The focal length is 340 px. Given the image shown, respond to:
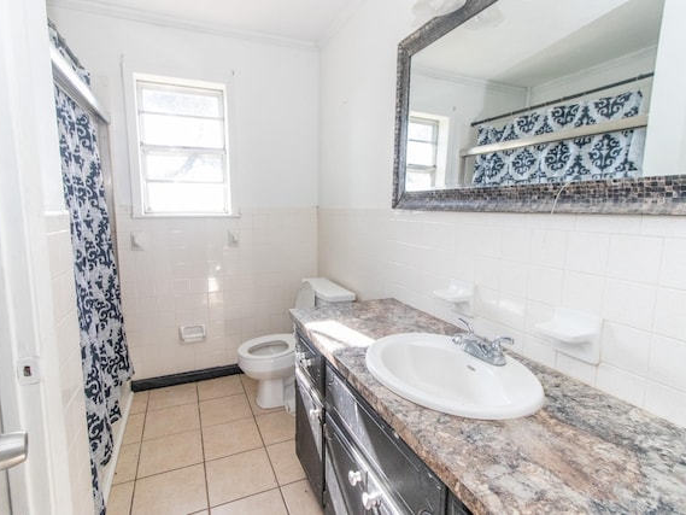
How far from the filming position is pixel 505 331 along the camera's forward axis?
1186 mm

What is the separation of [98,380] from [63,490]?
0.71 m

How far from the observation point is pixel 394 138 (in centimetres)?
169

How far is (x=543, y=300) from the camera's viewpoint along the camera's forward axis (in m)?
1.06

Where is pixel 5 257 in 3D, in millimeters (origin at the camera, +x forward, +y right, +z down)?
(627, -657, 0)

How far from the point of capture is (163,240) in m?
2.27

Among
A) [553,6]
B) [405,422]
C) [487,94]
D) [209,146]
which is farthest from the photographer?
[209,146]

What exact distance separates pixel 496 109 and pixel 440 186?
34 cm

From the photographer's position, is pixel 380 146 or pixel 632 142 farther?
pixel 380 146

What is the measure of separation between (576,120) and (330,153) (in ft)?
5.48

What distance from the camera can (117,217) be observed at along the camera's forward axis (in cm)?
215

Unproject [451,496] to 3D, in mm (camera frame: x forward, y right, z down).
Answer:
(662, 209, 463)

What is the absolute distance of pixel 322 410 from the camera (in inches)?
50.9

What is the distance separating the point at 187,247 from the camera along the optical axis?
2.34 meters

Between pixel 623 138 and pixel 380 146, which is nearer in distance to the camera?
pixel 623 138

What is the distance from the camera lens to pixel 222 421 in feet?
6.78

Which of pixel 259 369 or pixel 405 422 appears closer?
pixel 405 422

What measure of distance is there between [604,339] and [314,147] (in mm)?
2205

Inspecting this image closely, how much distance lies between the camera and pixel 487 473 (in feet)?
2.07

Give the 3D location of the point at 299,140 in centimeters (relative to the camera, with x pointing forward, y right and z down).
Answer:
(257, -34, -90)

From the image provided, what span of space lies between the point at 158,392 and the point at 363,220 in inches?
74.7

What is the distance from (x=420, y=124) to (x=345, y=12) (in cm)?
108

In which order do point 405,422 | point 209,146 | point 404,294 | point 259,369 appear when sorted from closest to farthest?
point 405,422 → point 404,294 → point 259,369 → point 209,146
